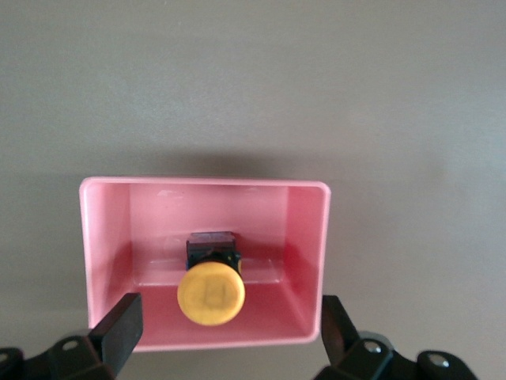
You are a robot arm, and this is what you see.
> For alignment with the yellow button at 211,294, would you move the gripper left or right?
left
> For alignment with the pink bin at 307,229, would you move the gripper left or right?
right
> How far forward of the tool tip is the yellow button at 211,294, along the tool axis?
about 1.6 cm
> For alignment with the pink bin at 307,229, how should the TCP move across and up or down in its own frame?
4.9 cm right and 2.5 cm up
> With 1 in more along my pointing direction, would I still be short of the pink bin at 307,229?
yes
